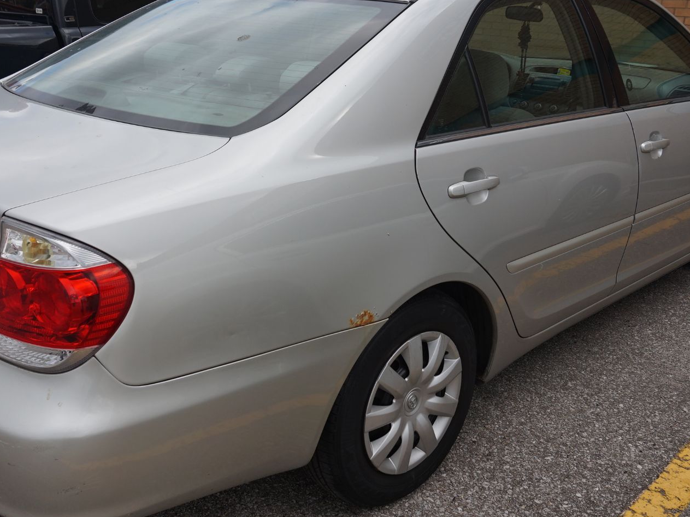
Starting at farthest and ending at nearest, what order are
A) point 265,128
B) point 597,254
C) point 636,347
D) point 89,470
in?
point 636,347 → point 597,254 → point 265,128 → point 89,470

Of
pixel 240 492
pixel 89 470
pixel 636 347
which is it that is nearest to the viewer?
pixel 89 470

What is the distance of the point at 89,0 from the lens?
14.5ft

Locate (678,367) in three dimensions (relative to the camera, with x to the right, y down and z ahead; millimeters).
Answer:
(1434, 469, 3385)

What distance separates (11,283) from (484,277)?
4.58 ft

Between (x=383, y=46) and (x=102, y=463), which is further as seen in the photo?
(x=383, y=46)

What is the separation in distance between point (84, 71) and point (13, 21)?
88.6 inches

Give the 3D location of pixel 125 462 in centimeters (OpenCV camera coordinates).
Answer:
(-48, 45, 168)

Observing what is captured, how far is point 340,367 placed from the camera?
2034 millimetres

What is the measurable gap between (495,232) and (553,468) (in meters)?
0.86

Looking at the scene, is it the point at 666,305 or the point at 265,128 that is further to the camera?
the point at 666,305

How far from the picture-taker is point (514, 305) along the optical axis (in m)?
2.64

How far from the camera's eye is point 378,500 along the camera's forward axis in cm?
235

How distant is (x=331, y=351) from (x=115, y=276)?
2.05 ft

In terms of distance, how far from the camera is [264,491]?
2.48 metres

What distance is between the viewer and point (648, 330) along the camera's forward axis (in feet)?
12.3

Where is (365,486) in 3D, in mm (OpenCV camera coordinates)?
(58, 670, 2281)

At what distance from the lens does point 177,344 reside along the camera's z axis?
1.69 metres

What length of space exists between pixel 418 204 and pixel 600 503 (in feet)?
3.80

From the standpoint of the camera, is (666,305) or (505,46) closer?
(505,46)

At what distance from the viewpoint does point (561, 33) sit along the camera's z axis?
9.67 ft

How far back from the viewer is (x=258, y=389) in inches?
73.3

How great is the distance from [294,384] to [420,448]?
671 millimetres
